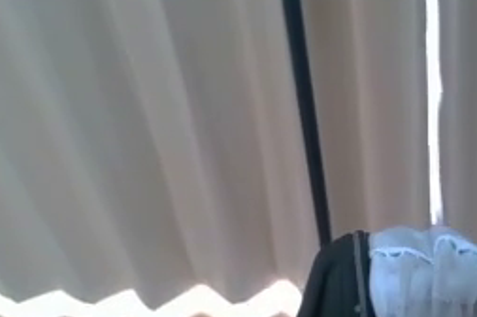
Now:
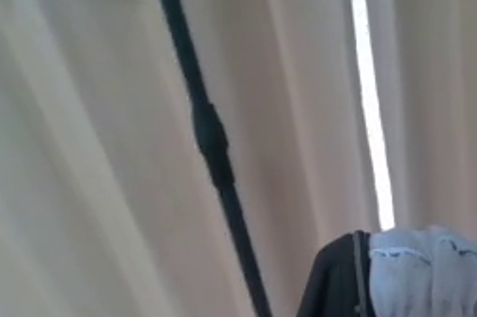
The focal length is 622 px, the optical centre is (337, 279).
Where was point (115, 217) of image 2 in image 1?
[149, 50]
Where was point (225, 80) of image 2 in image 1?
out of view
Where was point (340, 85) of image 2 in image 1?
out of view
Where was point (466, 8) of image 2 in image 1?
out of view
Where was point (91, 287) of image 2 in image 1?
[116, 144]
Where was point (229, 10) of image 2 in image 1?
out of view
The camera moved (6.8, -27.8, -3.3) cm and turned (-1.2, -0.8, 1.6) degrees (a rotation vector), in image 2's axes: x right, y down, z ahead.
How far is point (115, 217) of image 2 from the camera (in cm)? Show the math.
Match in image 1: (149, 50)
Lens distortion: small
Without the rotation = (149, 50) rotated by (1.2, 0.8, -1.6) degrees = (150, 41)
Shift in y = 41 - 217 = -176 px
Pixels from centre = 41 - 279 = -238 px
Depth = (focal length × move down - pixels from centre × move ahead) / shift = (622 × (-27.8) - (-238) × (-3.3)) / (-176) = (-17291.6 - 785.4) / (-176) = -18077 / (-176) = 102.7 cm
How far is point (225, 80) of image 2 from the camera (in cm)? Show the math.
Match in image 1: out of view, so can't triangulate
Estimated depth ≈ 82.9 cm
